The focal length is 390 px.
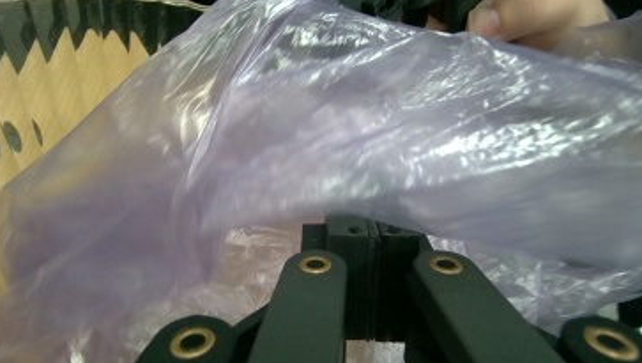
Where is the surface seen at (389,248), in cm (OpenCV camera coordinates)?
(1.4, 1.4, 8.0)

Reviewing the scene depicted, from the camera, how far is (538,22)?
0.177 meters

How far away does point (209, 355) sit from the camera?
5.2 cm

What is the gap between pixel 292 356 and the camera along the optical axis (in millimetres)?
50

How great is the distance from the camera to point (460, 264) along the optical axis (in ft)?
0.237

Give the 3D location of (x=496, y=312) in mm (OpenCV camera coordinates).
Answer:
(27, 20, 59)

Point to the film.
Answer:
(391, 130)

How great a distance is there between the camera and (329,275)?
0.067m

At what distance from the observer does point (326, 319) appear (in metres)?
0.057

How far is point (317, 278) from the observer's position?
67 mm

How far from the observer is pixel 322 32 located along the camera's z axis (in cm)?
9.9
